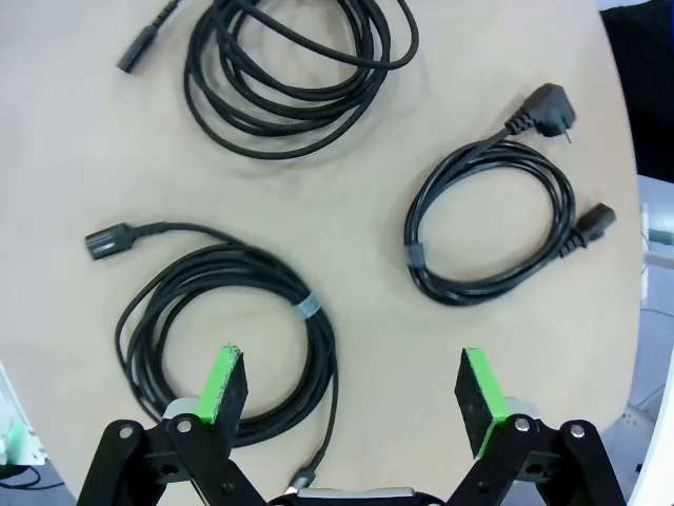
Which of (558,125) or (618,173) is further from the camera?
(618,173)

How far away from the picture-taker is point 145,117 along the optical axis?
8.36 inches

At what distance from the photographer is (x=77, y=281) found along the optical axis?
0.22 meters

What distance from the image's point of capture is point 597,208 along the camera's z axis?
27.0 centimetres

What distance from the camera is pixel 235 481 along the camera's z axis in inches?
2.92

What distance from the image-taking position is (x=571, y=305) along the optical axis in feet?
0.96

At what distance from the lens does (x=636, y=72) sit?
0.40m

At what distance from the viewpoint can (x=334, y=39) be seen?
0.737 ft

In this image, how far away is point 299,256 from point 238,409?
133mm

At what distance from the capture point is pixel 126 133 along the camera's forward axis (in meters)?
0.21

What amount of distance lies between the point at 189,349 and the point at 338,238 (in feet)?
0.41

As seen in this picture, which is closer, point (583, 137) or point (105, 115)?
point (105, 115)

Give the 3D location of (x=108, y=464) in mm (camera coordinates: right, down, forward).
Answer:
(-58, 51, 74)

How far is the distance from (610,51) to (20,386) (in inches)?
23.84

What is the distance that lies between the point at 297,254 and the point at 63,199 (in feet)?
0.55

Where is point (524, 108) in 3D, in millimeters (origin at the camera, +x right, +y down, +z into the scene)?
(131, -108, 235)

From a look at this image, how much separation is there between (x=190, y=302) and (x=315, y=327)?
0.275ft

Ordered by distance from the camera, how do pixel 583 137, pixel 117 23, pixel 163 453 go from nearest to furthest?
pixel 163 453, pixel 117 23, pixel 583 137

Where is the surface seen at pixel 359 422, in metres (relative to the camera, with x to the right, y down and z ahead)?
(0.015, 0.122, 0.274)

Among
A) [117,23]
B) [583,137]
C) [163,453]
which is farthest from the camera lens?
[583,137]

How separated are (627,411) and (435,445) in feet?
1.96

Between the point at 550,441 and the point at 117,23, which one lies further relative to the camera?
the point at 117,23

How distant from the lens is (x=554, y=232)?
27.0 cm
